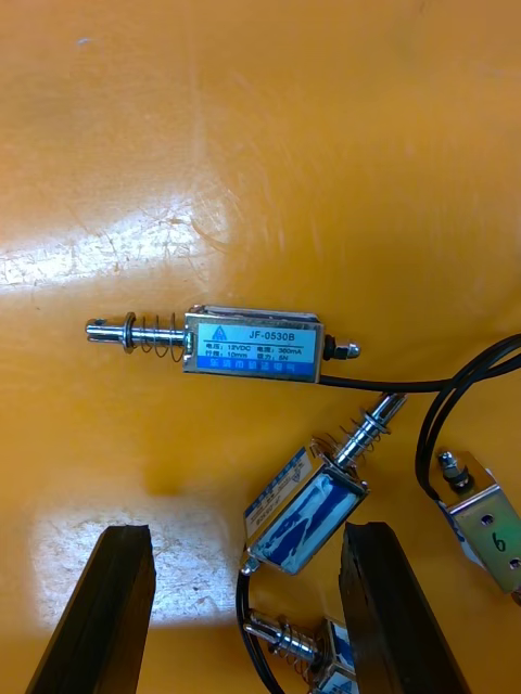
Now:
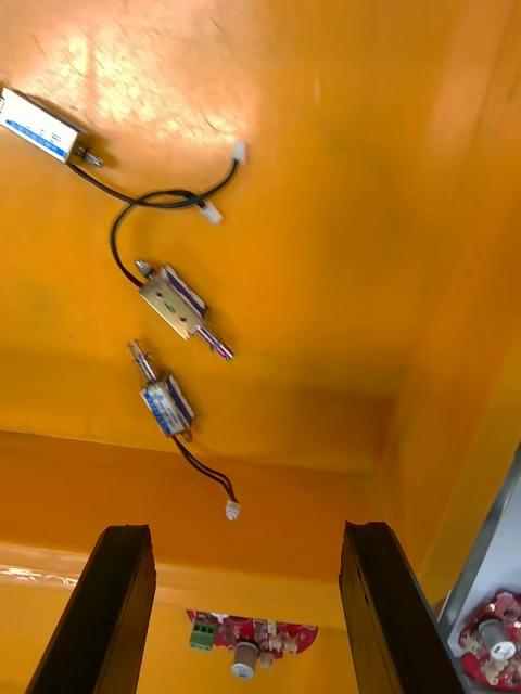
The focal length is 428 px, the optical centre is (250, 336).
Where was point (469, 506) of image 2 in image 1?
out of view
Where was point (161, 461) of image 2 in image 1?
out of view
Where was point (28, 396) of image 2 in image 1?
out of view
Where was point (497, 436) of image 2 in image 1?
out of view
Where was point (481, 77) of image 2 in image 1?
out of view
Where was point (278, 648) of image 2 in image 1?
out of view
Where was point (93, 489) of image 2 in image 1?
out of view
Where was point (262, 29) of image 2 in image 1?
[478, 31]
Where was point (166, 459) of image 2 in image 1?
out of view
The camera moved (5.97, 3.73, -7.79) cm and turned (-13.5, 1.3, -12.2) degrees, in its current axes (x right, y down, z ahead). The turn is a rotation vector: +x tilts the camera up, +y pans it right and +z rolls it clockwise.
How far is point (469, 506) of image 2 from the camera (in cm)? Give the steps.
Same point in image 1: out of view, so can't triangulate
Depth ~ 15.8 cm
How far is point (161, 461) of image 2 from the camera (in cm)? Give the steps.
Same point in image 1: out of view, so can't triangulate
Depth ~ 23.6 cm
